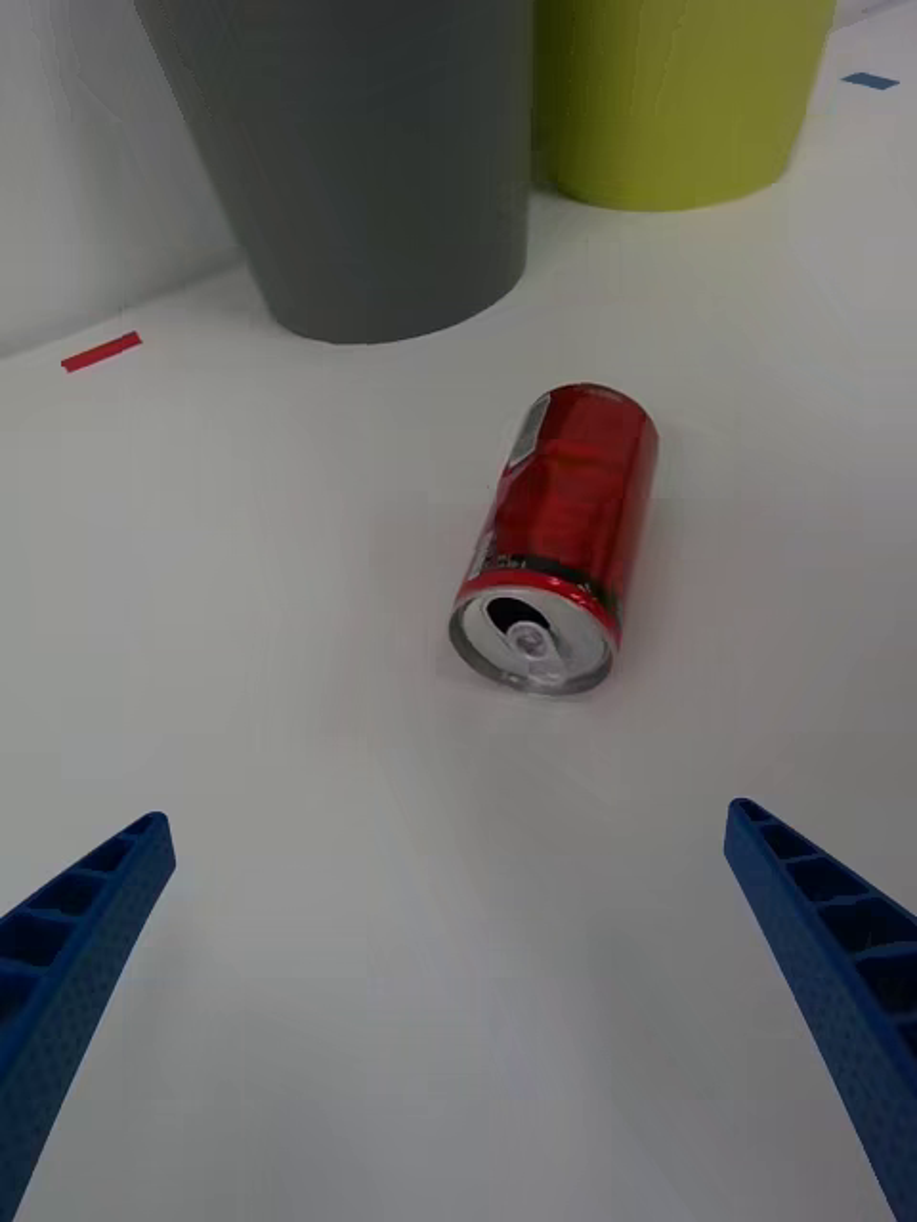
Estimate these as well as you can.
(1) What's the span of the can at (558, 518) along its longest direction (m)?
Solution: 0.111 meters.
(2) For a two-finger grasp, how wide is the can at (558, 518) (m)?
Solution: 0.048 meters.
